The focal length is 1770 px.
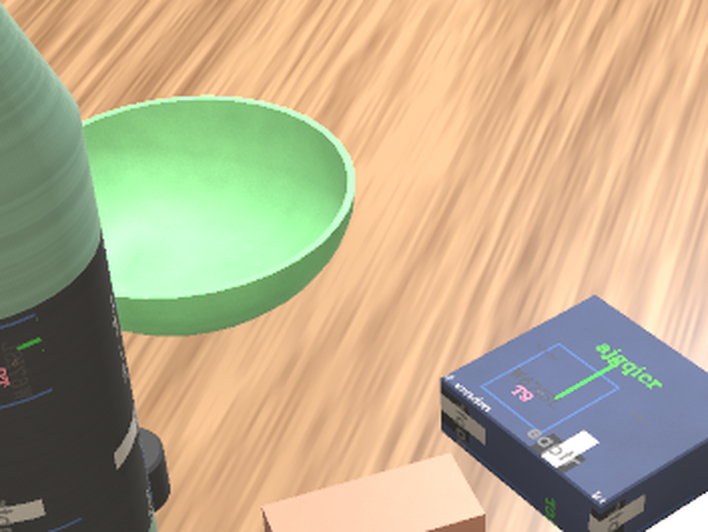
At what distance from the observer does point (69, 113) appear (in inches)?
18.76

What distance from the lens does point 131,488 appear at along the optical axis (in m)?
0.542

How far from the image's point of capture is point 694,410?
610 millimetres

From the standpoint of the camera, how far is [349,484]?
605mm

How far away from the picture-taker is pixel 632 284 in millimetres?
712

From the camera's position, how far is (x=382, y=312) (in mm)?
707

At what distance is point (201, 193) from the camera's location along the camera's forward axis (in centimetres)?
76.4

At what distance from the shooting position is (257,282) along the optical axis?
2.157 feet
